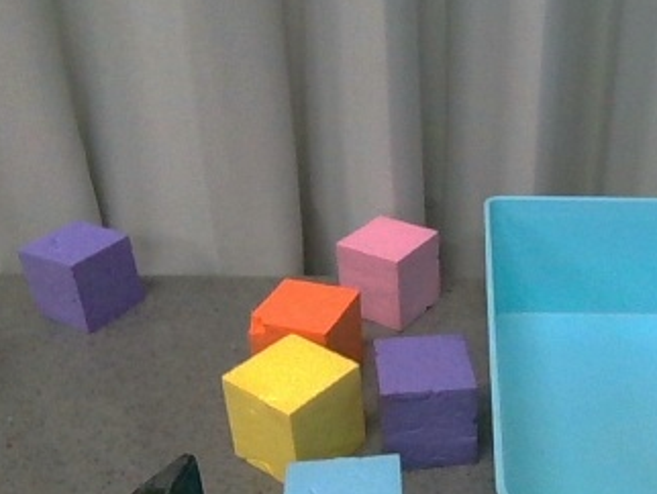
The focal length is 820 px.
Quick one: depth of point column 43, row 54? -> Roughly 67.8 centimetres.
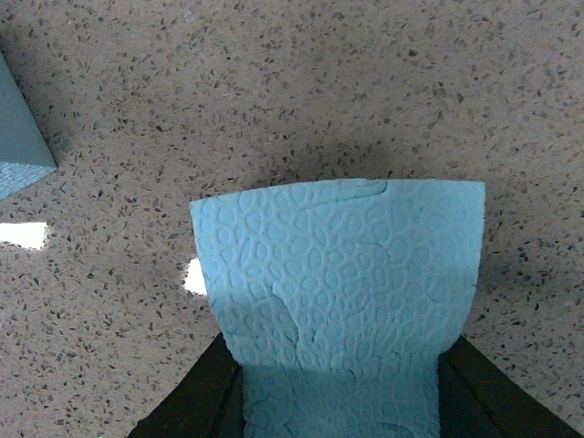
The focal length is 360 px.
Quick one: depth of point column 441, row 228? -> Roughly 7.0 centimetres.
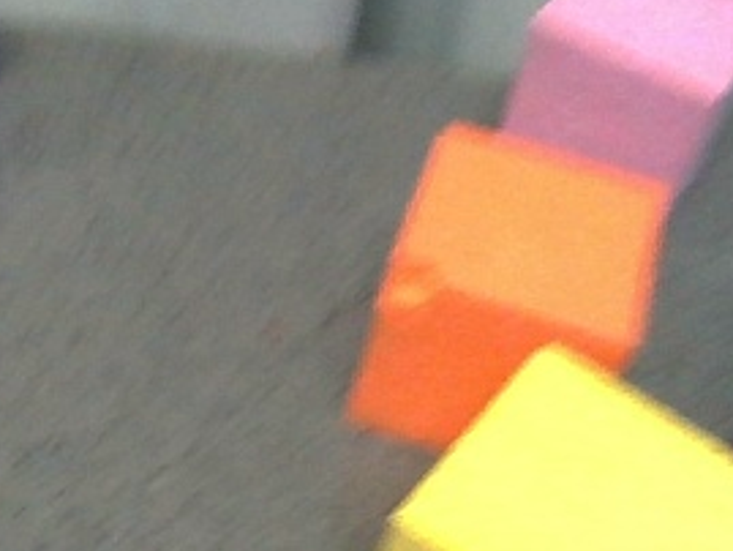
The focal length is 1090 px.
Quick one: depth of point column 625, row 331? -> Roughly 26.4 centimetres.
